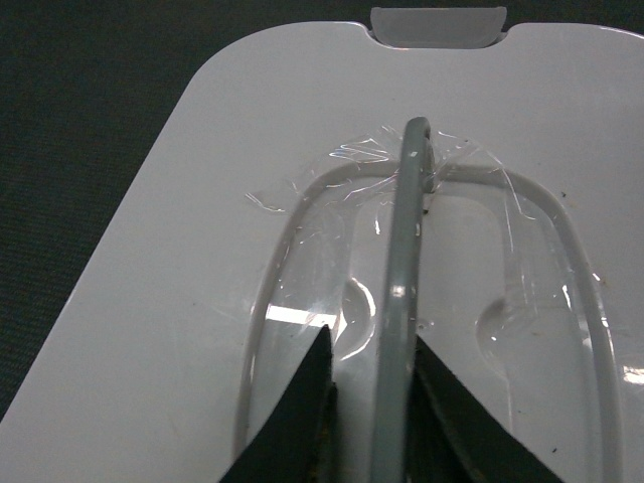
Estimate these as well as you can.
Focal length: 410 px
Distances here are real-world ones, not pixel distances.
Between the spot at pixel (183, 212) and the spot at pixel (153, 296), the distance is 3.8 cm.
The estimated depth of the spot at pixel (538, 62) from the camera is 16.7 cm.
In the comparison between the spot at pixel (337, 327) and the spot at pixel (183, 212), the closer to the camera is the spot at pixel (337, 327).
The 3D distance between the spot at pixel (603, 206) and the spot at pixel (538, 62) comes to 7.6 cm.
